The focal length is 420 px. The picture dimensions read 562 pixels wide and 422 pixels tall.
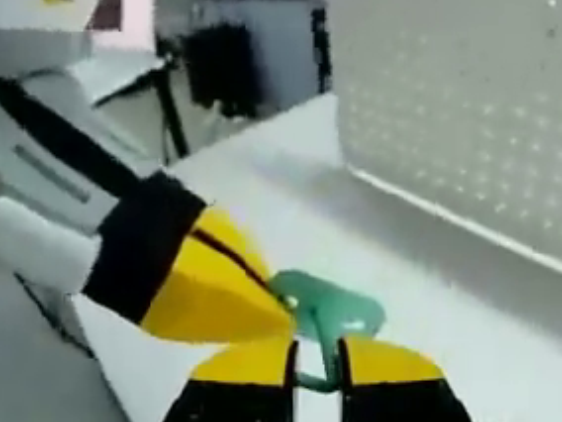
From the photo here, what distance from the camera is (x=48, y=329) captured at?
15.83 inches

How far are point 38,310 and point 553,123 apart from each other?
563mm

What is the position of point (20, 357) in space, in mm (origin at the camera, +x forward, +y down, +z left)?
(368, 168, 278)

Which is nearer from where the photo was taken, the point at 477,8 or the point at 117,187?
the point at 117,187

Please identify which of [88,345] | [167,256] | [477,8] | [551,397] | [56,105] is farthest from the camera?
[88,345]

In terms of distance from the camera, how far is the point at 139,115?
3.12m

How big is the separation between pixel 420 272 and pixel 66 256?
1.190 feet

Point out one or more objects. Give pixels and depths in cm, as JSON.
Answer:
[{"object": "small green plate", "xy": [329, 306], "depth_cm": 13.0}]

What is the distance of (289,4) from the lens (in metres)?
2.25

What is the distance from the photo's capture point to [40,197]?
0.09m

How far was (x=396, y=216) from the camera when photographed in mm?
473

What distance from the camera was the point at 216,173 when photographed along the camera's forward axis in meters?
0.62

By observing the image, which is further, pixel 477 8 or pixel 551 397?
pixel 477 8

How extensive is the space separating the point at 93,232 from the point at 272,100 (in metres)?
2.77

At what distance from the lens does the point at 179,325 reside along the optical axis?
114mm

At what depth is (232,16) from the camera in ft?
8.52

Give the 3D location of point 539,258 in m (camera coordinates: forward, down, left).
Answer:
(0.368, 0.058, -0.258)

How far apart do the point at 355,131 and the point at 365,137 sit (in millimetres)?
19
